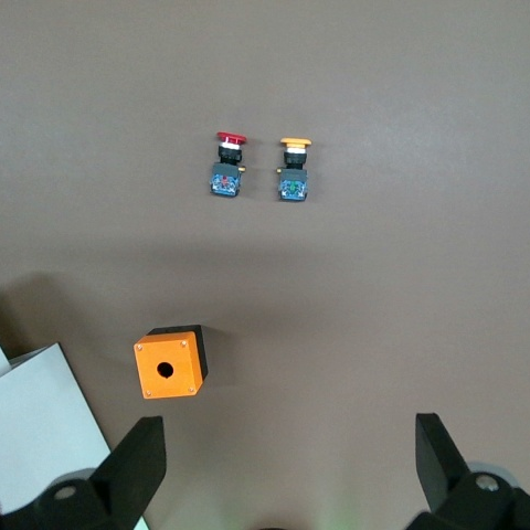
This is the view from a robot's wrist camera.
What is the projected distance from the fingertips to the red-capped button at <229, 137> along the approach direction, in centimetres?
39.2 cm or so.
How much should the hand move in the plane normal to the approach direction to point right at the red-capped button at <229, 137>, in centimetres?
Move the gripper 9.7 cm to the left and 17.7 cm up.
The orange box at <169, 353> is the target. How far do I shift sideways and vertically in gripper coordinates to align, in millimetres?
To center the orange box at <169, 353> on the tool axis, the gripper moves 177 mm to the left and 96 mm down.
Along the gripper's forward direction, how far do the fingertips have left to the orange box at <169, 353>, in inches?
14.9 in in the pointing direction.
